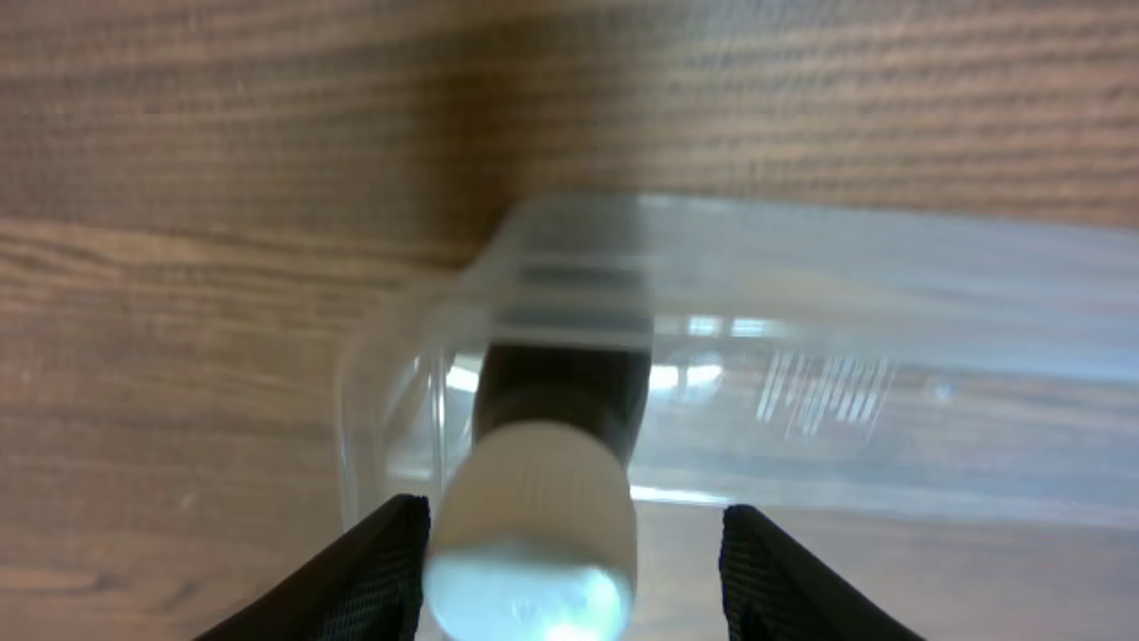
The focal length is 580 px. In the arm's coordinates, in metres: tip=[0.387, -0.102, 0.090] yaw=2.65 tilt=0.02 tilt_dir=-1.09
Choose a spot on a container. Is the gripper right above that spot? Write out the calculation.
Container: at (896, 376)
Going straight down, the gripper lands at: (575, 296)
Error right in the picture ~ 0.107 m
Error up in the picture ~ -0.027 m
Picture right, in the arm's axes = (cos(yaw), sin(yaw)) = (cos(2.65), sin(2.65)) = (-0.882, 0.472)
Picture up, in the arm's axes = (-sin(yaw), cos(yaw)) = (-0.472, -0.882)
Move = error right * picture right + error up * picture up = 0.107 * (-0.882, 0.472) + (-0.027) * (-0.472, -0.882) = (-0.082, 0.074) m
New position = tip + move = (0.387, -0.102) + (-0.082, 0.074) = (0.305, -0.028) m
Distance to move = sqrt((-0.082)**2 + 0.074**2) = 0.110 m
Lined up (within 0.02 m)? 0.110 >= 0.02, so no
